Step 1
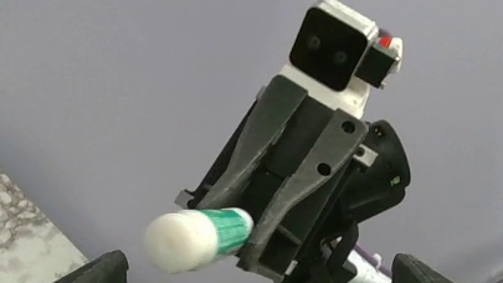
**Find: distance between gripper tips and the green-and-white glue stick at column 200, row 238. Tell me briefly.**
About 0.8 inches straight-line.

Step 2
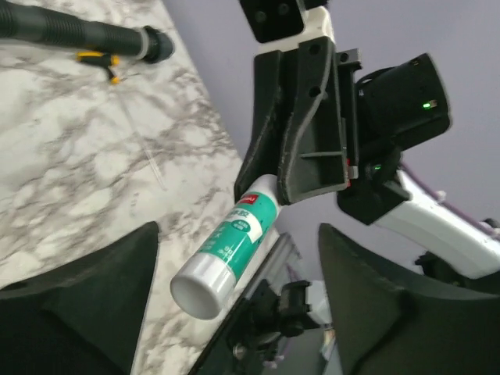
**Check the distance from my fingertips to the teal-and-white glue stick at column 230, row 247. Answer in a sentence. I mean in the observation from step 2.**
The fingertips are 1.5 inches from the teal-and-white glue stick at column 230, row 247.

